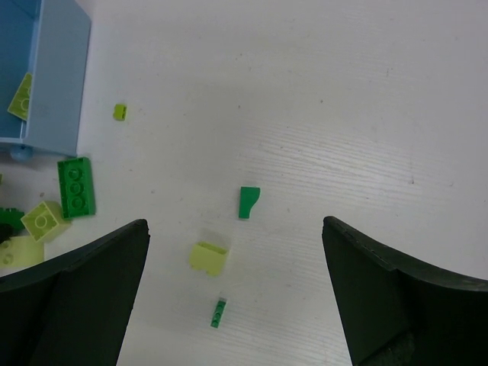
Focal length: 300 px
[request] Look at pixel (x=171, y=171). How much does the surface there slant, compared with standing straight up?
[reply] 90 degrees
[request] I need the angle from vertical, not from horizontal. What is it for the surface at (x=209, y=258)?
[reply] 89 degrees
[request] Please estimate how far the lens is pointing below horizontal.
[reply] 82 degrees
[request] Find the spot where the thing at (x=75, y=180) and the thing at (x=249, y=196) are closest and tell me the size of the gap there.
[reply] 15.4 centimeters
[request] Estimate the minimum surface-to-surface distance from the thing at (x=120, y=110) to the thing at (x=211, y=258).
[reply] 16.0 centimeters
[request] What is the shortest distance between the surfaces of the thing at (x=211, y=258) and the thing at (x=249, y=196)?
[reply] 3.3 centimeters
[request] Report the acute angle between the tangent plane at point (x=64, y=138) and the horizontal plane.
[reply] 89 degrees
